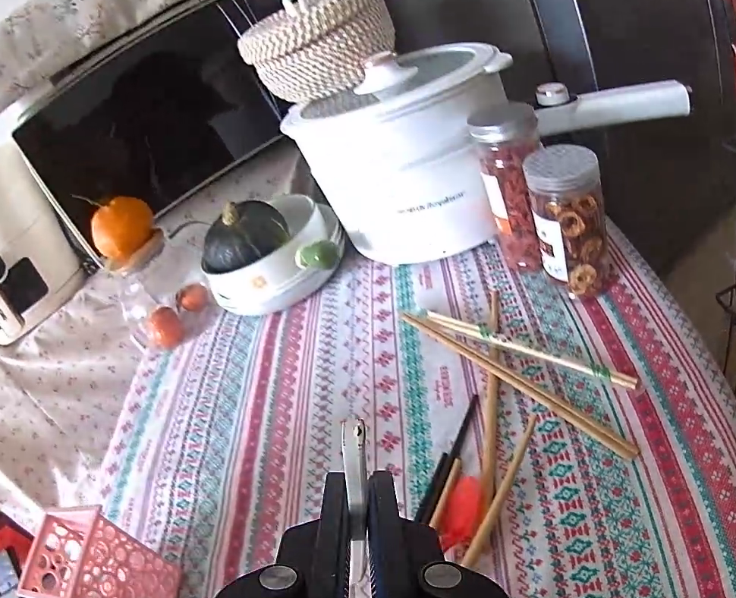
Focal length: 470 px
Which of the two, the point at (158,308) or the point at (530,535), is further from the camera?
point at (158,308)
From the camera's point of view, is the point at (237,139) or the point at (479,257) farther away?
point at (237,139)
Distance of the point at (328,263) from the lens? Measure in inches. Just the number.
18.0
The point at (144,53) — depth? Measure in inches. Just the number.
20.6
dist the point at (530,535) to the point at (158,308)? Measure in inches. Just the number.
19.9
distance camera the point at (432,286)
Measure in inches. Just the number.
17.9
